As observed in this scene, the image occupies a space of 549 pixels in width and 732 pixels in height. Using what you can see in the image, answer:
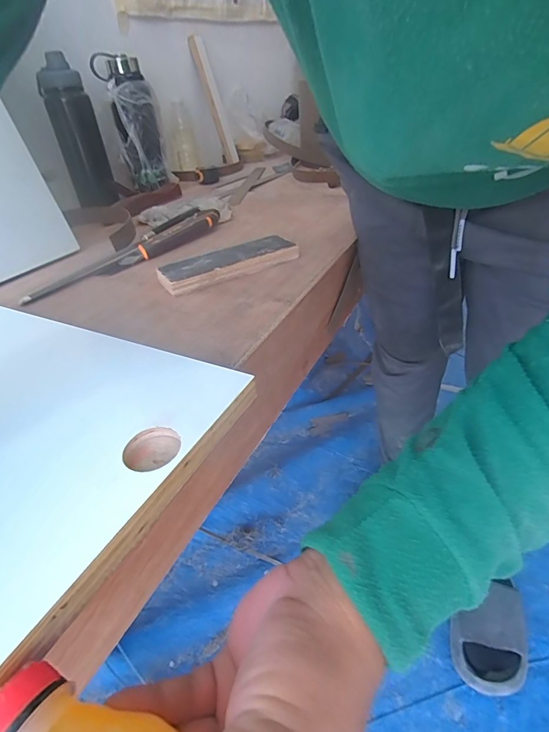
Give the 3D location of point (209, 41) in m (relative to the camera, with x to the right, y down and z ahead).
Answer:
(-0.175, -0.879, 1.047)

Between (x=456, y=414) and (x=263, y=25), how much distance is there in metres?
1.498

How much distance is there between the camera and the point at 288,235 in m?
0.602

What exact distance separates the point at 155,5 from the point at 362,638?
1.200 m

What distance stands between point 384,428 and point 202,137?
93.3cm

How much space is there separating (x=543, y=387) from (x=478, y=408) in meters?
0.035

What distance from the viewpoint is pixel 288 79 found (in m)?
1.418

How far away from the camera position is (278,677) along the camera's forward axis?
148 mm

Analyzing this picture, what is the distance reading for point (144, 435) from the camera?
0.253m

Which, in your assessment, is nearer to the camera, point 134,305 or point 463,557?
point 463,557

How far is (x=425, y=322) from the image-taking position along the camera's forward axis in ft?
1.970

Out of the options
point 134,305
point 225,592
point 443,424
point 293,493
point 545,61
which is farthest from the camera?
point 293,493

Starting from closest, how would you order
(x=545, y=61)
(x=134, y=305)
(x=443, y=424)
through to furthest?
(x=545, y=61)
(x=443, y=424)
(x=134, y=305)

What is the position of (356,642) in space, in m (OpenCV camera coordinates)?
(0.035, 0.117, 0.163)

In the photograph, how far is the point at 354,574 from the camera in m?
0.173

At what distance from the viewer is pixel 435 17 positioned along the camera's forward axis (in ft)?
0.517

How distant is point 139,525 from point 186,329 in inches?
8.66

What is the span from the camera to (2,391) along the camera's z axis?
0.306 meters

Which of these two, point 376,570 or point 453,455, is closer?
point 376,570

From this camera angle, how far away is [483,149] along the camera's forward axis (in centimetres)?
20.1

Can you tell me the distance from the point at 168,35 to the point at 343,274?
2.688ft

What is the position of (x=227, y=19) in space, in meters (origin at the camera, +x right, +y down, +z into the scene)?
(-0.130, -0.960, 1.070)

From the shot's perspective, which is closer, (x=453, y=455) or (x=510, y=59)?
(x=510, y=59)
